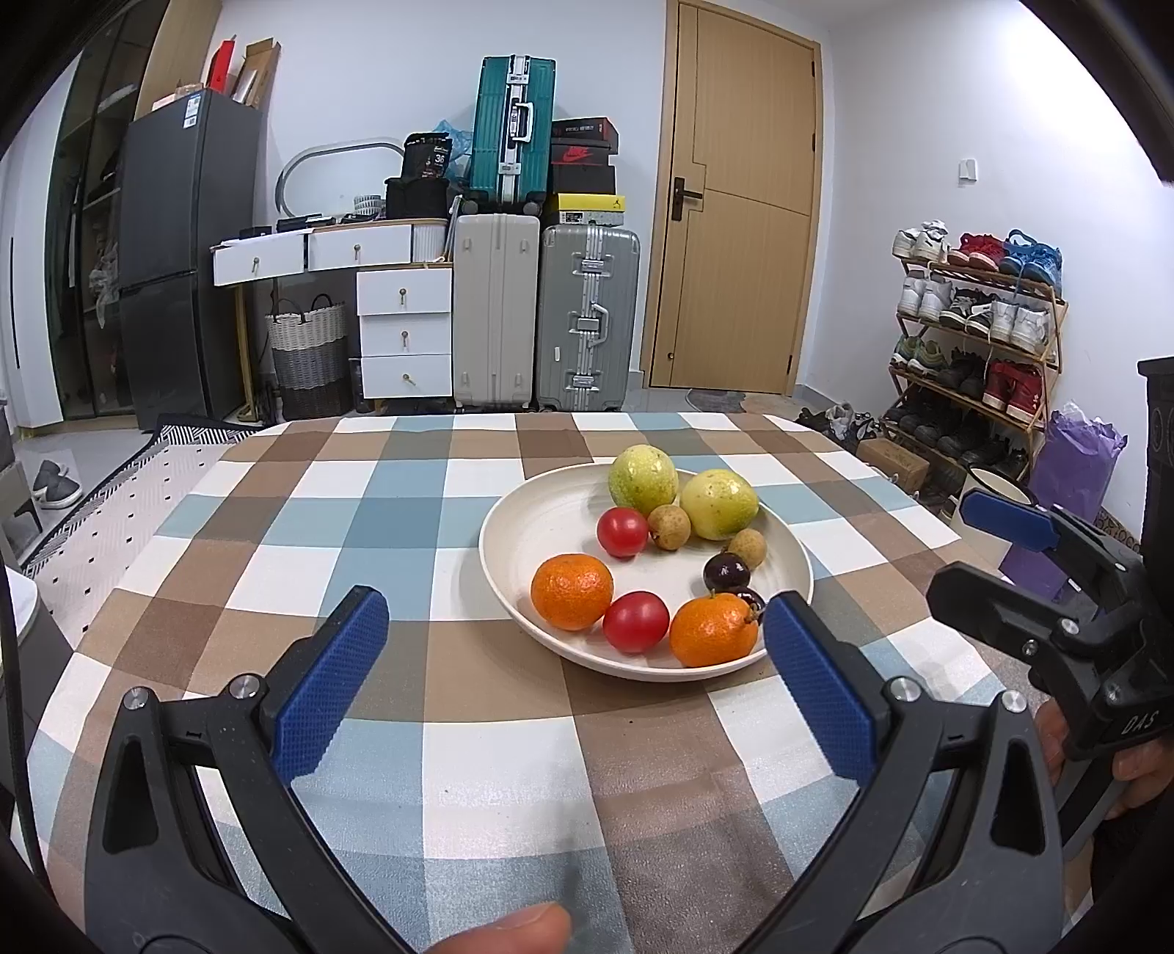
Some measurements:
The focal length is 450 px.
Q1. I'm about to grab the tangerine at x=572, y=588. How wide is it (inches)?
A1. 1.9 inches

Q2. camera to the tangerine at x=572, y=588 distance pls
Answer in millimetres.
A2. 249 millimetres

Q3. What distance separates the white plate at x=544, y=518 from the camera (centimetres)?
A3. 36.4 centimetres

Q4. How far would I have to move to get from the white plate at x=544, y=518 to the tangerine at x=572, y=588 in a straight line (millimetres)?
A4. 120 millimetres

